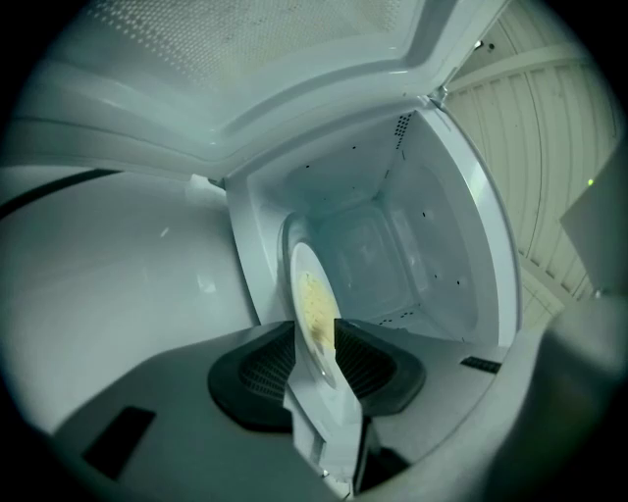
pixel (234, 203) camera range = 132 millimetres
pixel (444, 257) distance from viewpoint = 168 millimetres
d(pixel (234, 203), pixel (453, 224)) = 231 millimetres
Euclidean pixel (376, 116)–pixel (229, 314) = 216 millimetres
